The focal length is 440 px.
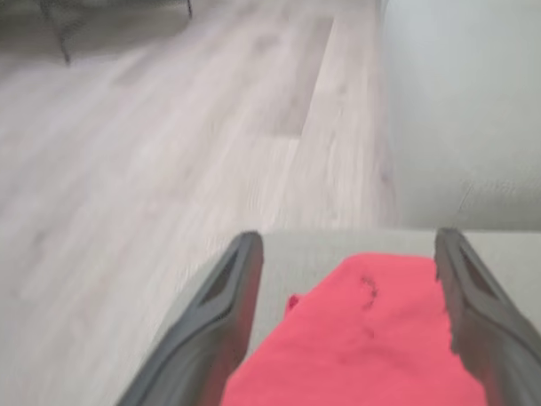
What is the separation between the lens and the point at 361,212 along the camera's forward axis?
95.5 centimetres

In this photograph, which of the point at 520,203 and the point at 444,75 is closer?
the point at 520,203

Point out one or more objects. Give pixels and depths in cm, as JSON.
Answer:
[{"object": "red-and-white garment", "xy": [354, 371], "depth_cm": 19.5}]

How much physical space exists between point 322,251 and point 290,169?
2.494ft

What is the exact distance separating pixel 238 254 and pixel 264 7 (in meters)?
2.502

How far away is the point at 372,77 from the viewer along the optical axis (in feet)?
5.037

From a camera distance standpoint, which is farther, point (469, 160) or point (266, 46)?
point (266, 46)

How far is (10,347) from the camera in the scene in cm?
79.9

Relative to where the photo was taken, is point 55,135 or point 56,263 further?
point 55,135

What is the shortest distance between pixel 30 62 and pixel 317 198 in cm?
148.3

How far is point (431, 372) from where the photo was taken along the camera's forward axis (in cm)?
18.7

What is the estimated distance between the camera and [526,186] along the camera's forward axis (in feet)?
1.517

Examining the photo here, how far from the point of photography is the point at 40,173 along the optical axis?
122.1 centimetres

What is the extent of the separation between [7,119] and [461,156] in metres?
1.459

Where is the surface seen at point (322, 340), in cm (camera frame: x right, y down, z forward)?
(2.5, 6.7, 20.9)

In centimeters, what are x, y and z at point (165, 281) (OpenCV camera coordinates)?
(-19.5, 14.9, 87.1)

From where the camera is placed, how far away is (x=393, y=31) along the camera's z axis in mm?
1104

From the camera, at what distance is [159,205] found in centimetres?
106.0
